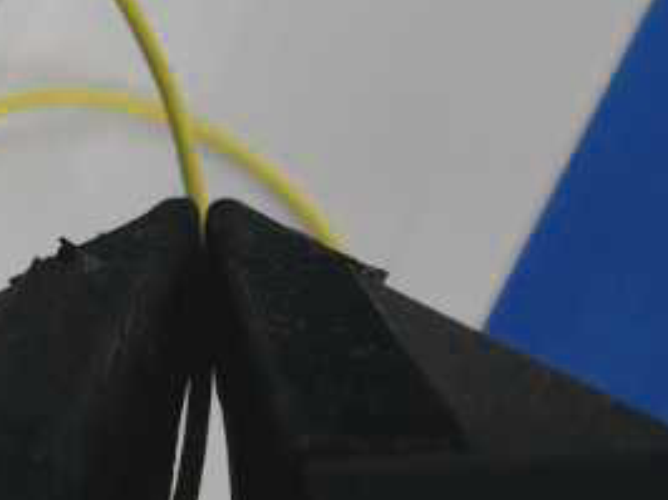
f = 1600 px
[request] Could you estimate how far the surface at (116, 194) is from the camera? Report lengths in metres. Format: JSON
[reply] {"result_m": 0.225}
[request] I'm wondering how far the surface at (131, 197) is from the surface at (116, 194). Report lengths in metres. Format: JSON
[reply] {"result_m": 0.002}
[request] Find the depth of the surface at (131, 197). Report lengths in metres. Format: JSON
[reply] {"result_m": 0.226}
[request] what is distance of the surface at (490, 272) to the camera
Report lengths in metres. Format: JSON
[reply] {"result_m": 0.247}
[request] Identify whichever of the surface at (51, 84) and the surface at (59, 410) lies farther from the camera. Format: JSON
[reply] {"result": "surface at (51, 84)"}
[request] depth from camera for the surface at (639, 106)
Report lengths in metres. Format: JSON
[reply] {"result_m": 0.253}
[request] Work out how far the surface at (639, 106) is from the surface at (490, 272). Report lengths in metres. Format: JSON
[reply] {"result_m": 0.035}
